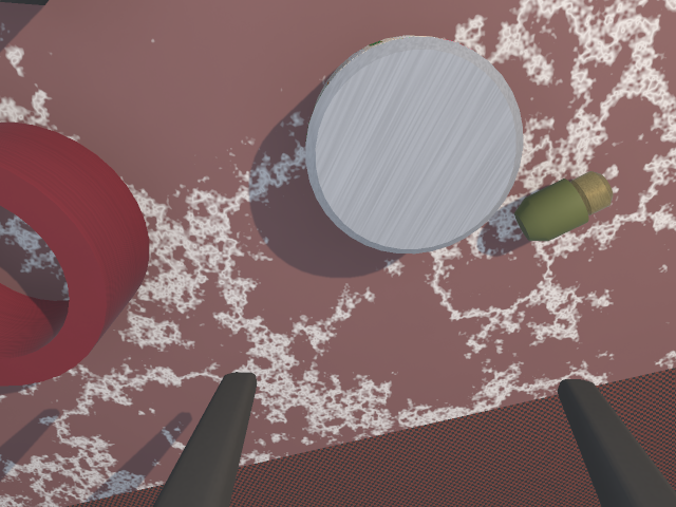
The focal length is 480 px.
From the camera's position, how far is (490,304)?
9.86 inches

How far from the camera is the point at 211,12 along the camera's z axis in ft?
0.632

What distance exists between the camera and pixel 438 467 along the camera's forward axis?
160.1 centimetres

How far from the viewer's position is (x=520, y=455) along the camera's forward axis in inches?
62.13

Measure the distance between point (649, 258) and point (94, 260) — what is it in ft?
0.845

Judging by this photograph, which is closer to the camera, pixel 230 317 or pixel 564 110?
pixel 564 110

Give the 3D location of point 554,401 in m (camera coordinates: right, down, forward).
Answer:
(0.679, 0.466, 1.478)

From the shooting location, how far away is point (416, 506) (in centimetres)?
168.4

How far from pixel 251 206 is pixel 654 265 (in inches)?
8.10

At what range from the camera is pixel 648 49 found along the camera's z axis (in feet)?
0.646

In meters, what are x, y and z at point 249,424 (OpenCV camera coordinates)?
(-0.053, 0.102, 0.287)

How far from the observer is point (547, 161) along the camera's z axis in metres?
0.217

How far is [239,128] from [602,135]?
0.536ft

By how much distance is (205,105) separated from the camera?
0.208 meters

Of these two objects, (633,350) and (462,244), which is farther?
(633,350)

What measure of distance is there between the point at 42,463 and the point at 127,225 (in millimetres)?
189

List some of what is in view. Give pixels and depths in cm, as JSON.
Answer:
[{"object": "plug", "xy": [563, 206], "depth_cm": 20.4}, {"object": "can", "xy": [413, 144], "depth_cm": 18.0}]
